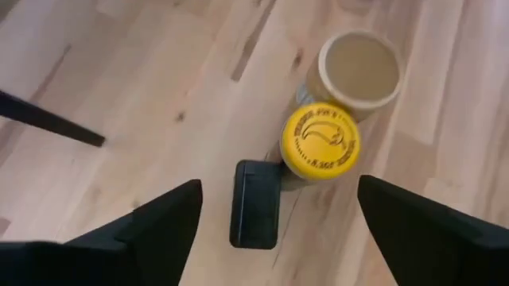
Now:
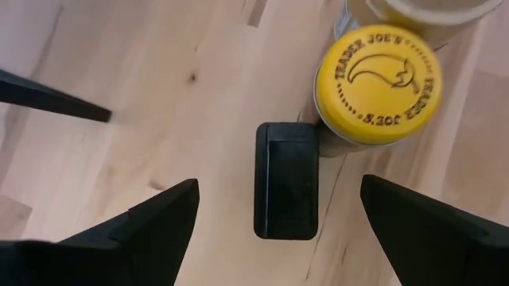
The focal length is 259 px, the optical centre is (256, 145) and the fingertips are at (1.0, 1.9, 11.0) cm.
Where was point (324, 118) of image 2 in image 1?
[285, 160]
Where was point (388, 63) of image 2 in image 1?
[328, 128]
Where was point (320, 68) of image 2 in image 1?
[285, 126]
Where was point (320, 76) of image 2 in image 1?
[284, 132]
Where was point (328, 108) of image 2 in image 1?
[288, 154]
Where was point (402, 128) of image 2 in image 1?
[335, 171]
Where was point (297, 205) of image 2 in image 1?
[263, 224]
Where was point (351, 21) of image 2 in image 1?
[307, 95]
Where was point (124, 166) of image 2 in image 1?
[110, 187]
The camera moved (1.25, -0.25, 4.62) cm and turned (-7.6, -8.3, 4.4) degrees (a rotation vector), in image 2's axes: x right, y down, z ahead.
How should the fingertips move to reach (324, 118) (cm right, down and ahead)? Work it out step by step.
Match in image 1: (285, 160)
Lens distortion: small
Without the rotation = (285, 160) rotated by (7.6, 8.3, -4.4) degrees = (324, 122)
Disparity in y = 122 - 118 = 4 px, too small to triangulate
Estimated depth: about 10.7 cm
Right of the camera = (x - centre x) * depth / focal length = (324 - 256) * 10.7 / 259 = 2.8 cm
Down from the camera = (y - centre y) * depth / focal length = (118 - 145) * 10.7 / 259 = -1.1 cm
From the fingertips = (right, down, depth) - fingertips = (2.8, -1.1, 10.7) - (1.0, 1.9, 11.0) = (1.8, -3.0, -0.3) cm
Would the fingertips close on that exact spot? no
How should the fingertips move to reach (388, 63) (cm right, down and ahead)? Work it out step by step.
Match in image 1: (328, 128)
Lens distortion: small
Without the rotation = (328, 128) rotated by (7.6, 8.3, -4.4) degrees = (369, 84)
Disparity in y = 84 - 63 = 21 px
Pixels from centre = 84 - 145 = -61 px
Depth = (focal length * move down - pixels from centre * move ahead) / disparity = (259 * (-0.25) - (-61) * 4.62) / 21 = (-64.75 - (-281.82)) / 21 = 217.07 / 21 = 10.3 cm
Right of the camera = (x - centre x) * depth / focal length = (388 - 256) * 10.3 / 259 = 5.2 cm
Down from the camera = (y - centre y) * depth / focal length = (63 - 145) * 10.3 / 259 = -3.3 cm
From the fingertips = (right, down, depth) - fingertips = (5.2, -3.3, 10.3) - (1.0, 1.9, 11.0) = (4.2, -5.2, -0.7) cm
Would the fingertips close on that exact spot? no
